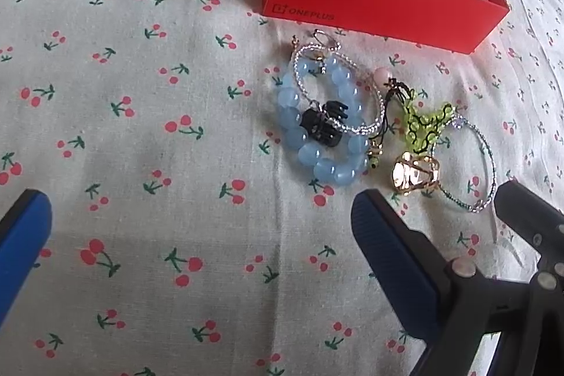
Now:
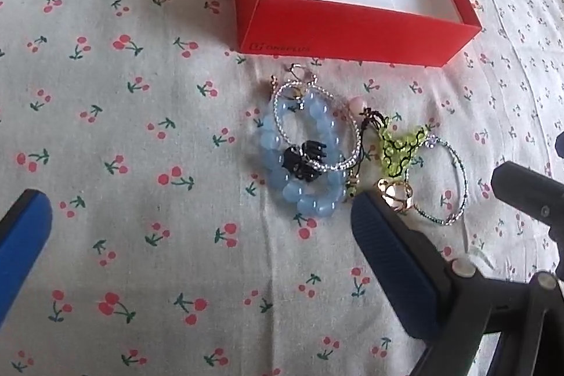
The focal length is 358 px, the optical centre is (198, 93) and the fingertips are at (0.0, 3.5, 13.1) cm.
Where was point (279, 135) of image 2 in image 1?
[298, 92]
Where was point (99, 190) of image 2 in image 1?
[101, 131]
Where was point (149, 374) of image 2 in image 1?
[125, 342]
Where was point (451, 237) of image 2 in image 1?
[478, 224]
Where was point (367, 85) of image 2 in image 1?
[392, 58]
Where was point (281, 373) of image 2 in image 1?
[280, 360]
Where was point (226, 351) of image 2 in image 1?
[219, 324]
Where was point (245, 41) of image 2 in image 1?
[268, 1]
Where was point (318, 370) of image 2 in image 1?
[324, 361]
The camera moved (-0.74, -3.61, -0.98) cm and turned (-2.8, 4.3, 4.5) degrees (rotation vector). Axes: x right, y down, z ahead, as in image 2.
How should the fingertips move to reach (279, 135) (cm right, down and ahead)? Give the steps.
Same point in image 1: (298, 92)
Lens distortion: small
Corrected for the turn = (298, 92) rotated by (2.8, -4.3, -4.5) degrees = (269, 68)
Parallax in y = 68 - 135 = -67 px
Pixels from centre = 68 - 93 = -25 px
Depth = (focal length × move down - pixels from centre × move ahead) / parallax = (358 × (-3.61) - (-25) × (-0.98)) / (-67) = (-1292.38 - 24.5) / (-67) = -1316.88 / (-67) = 19.7 cm
Right of the camera = (x - centre x) × depth / focal length = (279 - 198) × 19.7 / 358 = 4.5 cm
Down from the camera = (y - centre y) × depth / focal length = (135 - 93) × 19.7 / 358 = 2.3 cm
From the fingertips = (right, down, depth) - fingertips = (4.5, 2.3, 19.7) - (0.0, 3.5, 13.1) = (4.5, -1.2, 6.6) cm
Between the fingers? no
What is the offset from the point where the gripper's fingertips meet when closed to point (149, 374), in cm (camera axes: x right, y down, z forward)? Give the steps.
Same point in image 1: (125, 342)
Lens distortion: too large to triangulate
Depth ≈ 13.0 cm
Right of the camera ≈ -2.3 cm
Down from the camera ≈ 13.4 cm
From the fingertips = (right, down, depth) - fingertips = (-2.3, 13.4, 13.0) - (0.0, 3.5, 13.1) = (-2.3, 9.9, -0.1) cm
Between the fingers? no
